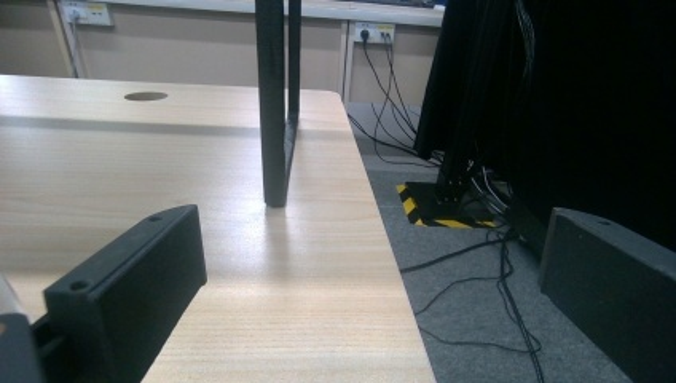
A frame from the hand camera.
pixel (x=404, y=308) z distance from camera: 5.9 inches
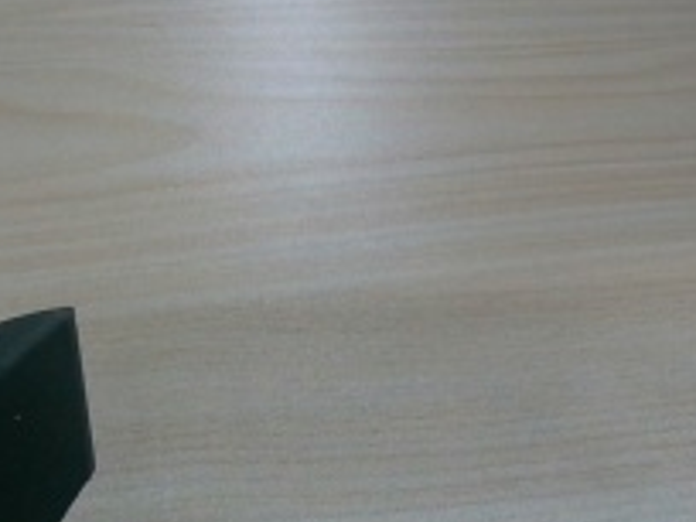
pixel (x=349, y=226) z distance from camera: 6.6 inches
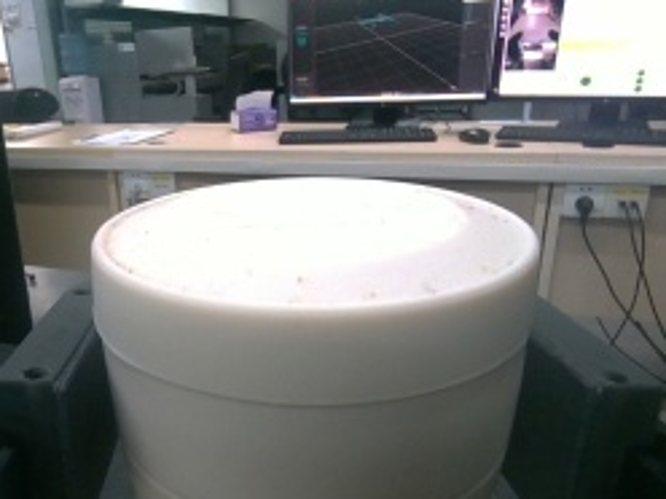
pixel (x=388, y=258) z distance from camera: 2.7 inches
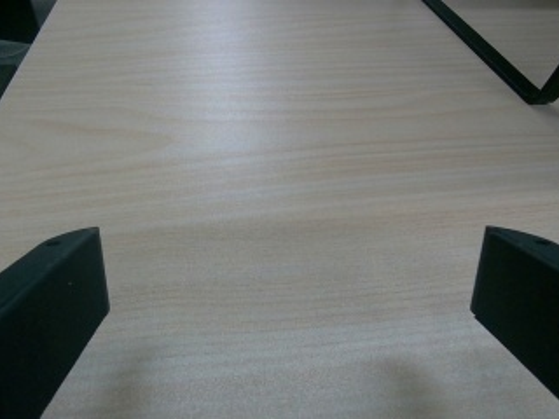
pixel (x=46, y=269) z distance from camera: 2.7 inches
